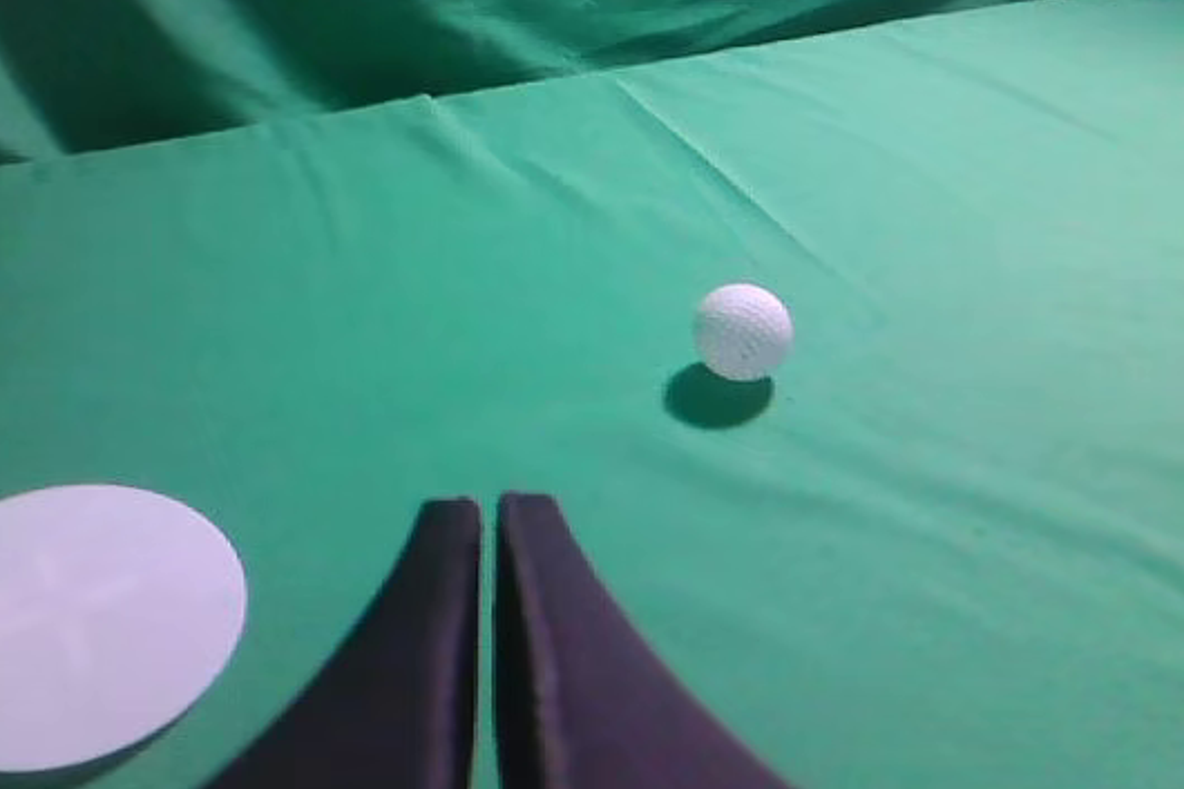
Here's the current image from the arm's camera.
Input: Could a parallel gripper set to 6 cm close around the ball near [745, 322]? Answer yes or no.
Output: yes
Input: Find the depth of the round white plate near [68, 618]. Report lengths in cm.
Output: 36.2 cm
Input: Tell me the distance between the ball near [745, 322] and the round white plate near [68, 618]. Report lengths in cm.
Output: 26.9 cm
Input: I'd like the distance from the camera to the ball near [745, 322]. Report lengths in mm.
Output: 438 mm
